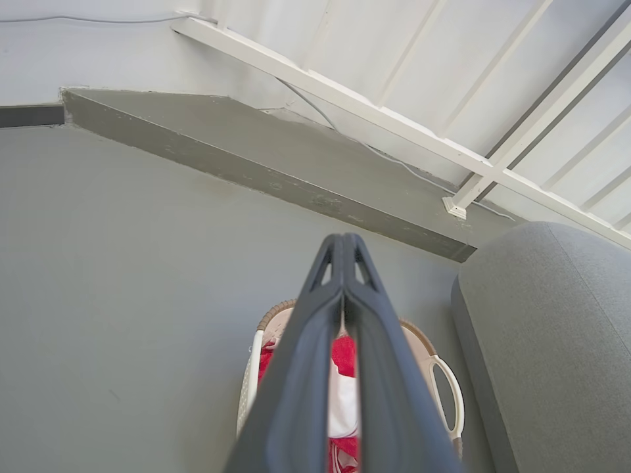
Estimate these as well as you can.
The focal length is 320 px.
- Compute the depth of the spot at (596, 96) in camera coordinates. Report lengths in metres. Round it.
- approximately 0.79 metres
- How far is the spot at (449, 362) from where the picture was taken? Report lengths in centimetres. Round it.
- approximately 66 centimetres
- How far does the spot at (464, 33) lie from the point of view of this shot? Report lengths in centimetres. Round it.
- approximately 75 centimetres
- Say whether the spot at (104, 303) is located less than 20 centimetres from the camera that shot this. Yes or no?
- no
